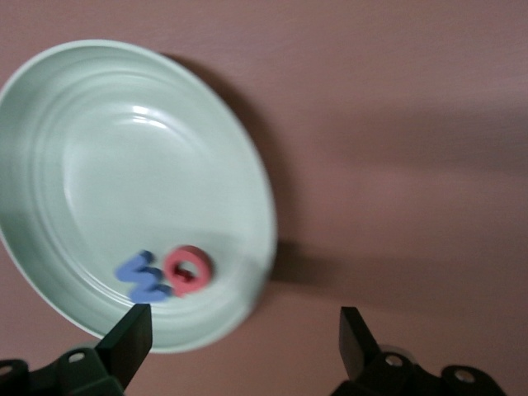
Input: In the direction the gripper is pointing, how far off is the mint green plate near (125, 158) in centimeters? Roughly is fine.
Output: About 5 cm.
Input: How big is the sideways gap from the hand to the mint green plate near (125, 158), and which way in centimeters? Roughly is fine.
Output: Roughly 8 cm to the left for the mint green plate near (125, 158).
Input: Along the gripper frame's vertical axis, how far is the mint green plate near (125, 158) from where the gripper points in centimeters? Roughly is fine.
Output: 9 cm up relative to the gripper axis.
